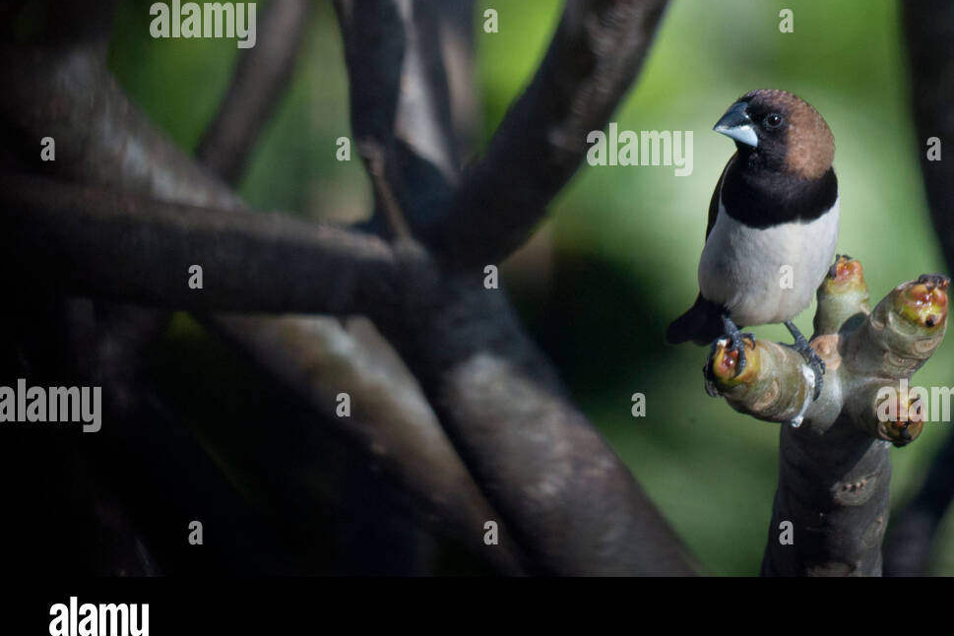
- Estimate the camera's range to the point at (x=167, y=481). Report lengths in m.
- It's 0.736 m away.
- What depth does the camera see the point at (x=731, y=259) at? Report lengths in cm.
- Depth: 57.5 cm.
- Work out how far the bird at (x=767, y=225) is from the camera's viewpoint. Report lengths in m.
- It's about 0.570 m away.
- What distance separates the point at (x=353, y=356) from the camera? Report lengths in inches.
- 27.7 in.
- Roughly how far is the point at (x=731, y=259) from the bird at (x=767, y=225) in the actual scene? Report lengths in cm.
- Straight line: 1.6 cm.
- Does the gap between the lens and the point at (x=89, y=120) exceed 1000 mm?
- no
